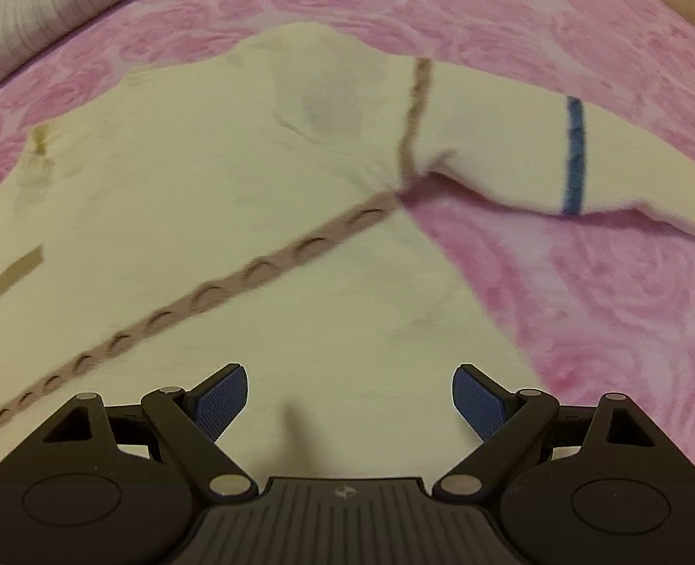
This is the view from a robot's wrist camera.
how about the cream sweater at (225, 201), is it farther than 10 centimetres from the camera Yes.
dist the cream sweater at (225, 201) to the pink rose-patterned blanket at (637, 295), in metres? 0.288 metres.
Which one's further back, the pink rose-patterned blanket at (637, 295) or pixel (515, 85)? Pixel (515, 85).
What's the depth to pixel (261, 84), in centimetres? 30.0 centimetres.
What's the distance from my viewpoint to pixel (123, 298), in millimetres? 232 millimetres.
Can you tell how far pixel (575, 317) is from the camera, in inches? 8.1 inches.
